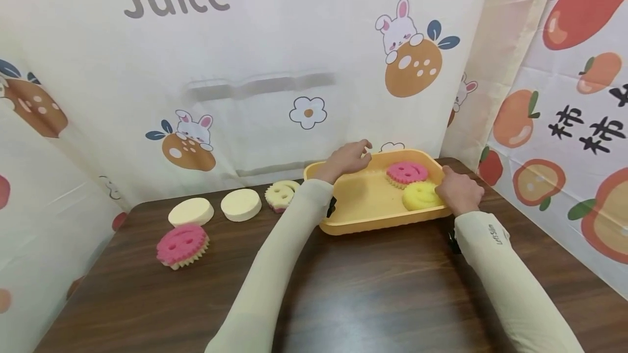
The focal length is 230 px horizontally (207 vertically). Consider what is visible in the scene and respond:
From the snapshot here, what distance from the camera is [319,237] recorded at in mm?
537

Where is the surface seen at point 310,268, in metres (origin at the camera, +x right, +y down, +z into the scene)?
(-0.007, 0.211, 0.472)

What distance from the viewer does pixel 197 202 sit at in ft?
1.95

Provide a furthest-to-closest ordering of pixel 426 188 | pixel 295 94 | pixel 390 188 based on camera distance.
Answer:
pixel 390 188
pixel 426 188
pixel 295 94

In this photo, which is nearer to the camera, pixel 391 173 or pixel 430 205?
pixel 430 205

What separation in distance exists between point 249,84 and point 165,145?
28.7cm

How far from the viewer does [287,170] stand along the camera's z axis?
65.9cm

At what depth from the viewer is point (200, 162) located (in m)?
0.59

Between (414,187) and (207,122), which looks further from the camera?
(414,187)

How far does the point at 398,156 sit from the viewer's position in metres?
0.65

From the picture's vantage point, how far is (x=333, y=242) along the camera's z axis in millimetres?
521

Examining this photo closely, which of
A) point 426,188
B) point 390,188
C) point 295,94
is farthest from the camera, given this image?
point 390,188

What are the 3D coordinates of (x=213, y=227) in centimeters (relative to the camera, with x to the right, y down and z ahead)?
(-25.5, 14.4, 57.9)

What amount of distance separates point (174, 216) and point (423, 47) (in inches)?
28.39

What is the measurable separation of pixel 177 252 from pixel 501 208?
29.72 inches

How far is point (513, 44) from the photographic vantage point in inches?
18.16

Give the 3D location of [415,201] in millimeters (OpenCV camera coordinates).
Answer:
(243, 66, 546)

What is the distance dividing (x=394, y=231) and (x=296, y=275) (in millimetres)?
245

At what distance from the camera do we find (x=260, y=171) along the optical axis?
65.2 centimetres

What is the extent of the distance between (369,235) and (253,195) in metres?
0.32

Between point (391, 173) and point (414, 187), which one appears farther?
point (391, 173)

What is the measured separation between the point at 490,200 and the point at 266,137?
0.58 meters

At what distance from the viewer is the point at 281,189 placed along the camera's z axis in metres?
0.62
